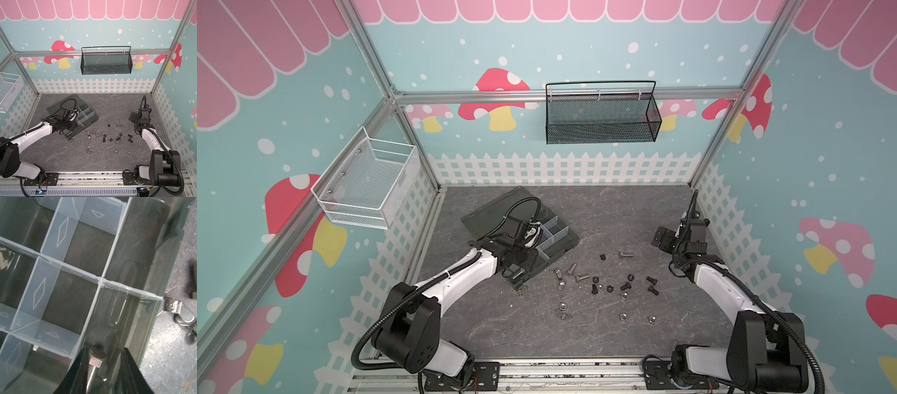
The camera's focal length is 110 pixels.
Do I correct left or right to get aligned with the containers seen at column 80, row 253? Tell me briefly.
It's left for the containers seen at column 80, row 253.

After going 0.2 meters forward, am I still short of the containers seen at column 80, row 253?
no

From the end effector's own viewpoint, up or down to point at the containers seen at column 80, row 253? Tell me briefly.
In the picture, up.

